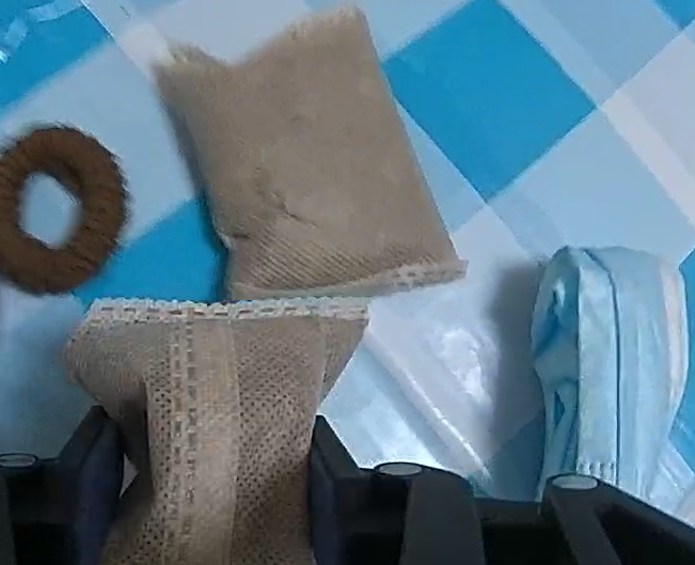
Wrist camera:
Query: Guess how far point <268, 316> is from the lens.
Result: Approximately 0.147m.
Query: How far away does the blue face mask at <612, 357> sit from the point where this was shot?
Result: Roughly 0.192m.
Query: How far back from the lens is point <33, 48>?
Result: Estimated at 0.221m.
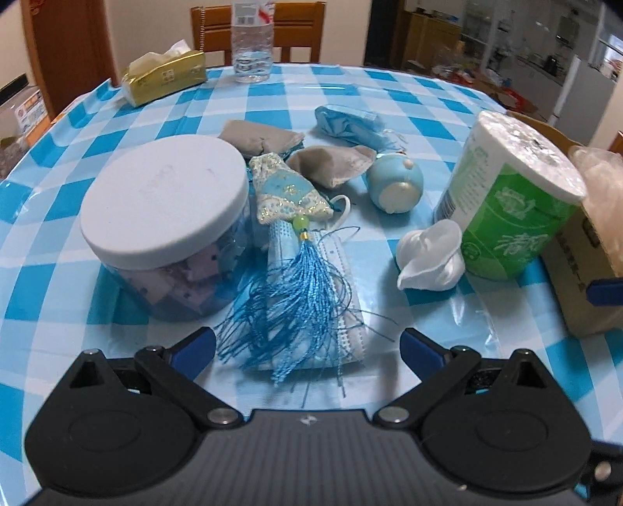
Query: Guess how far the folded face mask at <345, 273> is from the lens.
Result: Approximately 0.155m.
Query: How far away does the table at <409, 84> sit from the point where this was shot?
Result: Roughly 0.452m.
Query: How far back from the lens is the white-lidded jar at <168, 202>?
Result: Estimated at 0.123m.
